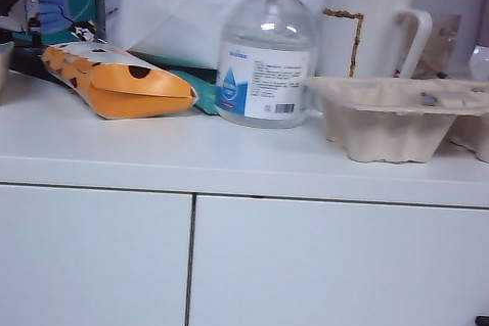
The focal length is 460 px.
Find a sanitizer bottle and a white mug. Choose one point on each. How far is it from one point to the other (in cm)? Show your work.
Sanitizer bottle: pixel (264, 54), depth ≈ 36.7 cm
White mug: pixel (374, 29), depth ≈ 41.9 cm
Gap in the image plane ≈ 11.1 cm
Depth gap = 41.9 - 36.7 = 5.2 cm
Distance = √(gap in the image plane² + depth gap²) = √(11.1² + 5.2²) = 12.3 cm
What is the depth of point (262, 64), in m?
0.37
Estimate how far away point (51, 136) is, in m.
0.33
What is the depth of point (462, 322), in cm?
36.2
